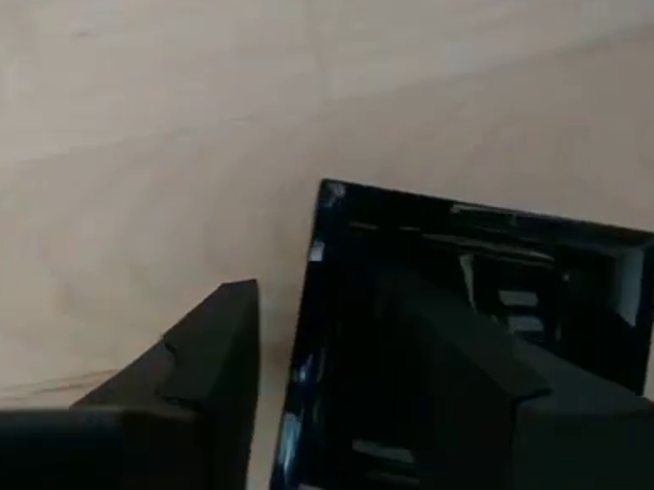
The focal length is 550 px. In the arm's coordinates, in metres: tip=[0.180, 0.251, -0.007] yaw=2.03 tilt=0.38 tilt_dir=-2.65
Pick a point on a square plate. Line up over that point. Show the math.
Square plate: pixel (351, 308)
Where the gripper would land: (312, 288)
Gap right in the image ~ 0.005 m
Gap up in the image ~ -0.001 m
Image right, in the arm's axes = (cos(yaw), sin(yaw)) = (cos(2.03), sin(2.03)) = (-0.443, 0.896)
Image up, in the arm's axes = (-sin(yaw), cos(yaw)) = (-0.896, -0.443)
Move = gap right * image right + gap up * image up = 0.005 * (-0.443, 0.896) + (-0.001) * (-0.896, -0.443) = (-0.001, 0.005) m
New position = tip + move = (0.180, 0.251) + (-0.001, 0.005) = (0.179, 0.256) m
Length of the move = sqrt((-0.001)**2 + 0.005**2) = 0.005 m
Already lined up (within 0.02 m)? 0.005 < 0.02, so yes
